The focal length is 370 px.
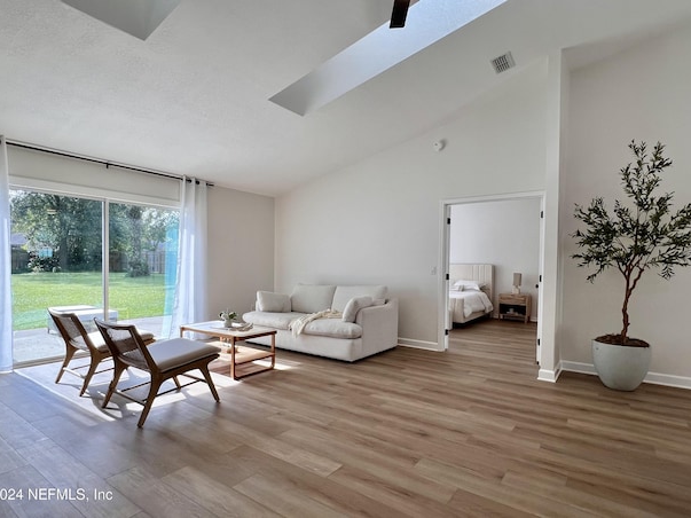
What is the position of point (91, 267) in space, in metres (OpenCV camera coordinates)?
(-3.15, 0.11, 4.53)

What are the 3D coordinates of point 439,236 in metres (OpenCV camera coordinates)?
(1.27, -0.30, 4.92)

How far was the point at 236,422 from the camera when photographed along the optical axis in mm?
2697

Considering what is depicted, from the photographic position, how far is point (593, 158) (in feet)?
13.1

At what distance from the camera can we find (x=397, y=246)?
17.4 feet

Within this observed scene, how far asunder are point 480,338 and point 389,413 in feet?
11.0

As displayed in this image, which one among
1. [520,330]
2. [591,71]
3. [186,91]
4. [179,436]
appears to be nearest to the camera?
[179,436]

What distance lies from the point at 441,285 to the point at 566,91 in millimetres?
2610

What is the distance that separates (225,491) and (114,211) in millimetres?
4156

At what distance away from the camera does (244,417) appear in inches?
109

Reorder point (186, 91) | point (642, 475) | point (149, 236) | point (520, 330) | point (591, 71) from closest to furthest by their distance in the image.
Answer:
point (642, 475) → point (186, 91) → point (591, 71) → point (149, 236) → point (520, 330)

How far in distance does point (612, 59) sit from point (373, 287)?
374 cm

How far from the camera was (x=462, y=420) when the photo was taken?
108 inches

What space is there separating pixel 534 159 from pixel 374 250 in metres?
2.41

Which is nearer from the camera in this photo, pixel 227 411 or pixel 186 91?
pixel 227 411

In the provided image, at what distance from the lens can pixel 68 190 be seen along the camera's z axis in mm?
4267

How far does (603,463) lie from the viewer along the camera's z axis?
2.17 meters

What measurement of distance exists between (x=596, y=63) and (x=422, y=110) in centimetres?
189

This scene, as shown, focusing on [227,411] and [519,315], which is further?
[519,315]

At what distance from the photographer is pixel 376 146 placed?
528cm

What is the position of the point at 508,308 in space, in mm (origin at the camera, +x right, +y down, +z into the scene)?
(3389, 1038, 7600)

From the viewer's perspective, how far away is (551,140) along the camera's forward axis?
371 centimetres

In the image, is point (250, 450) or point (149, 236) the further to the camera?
point (149, 236)
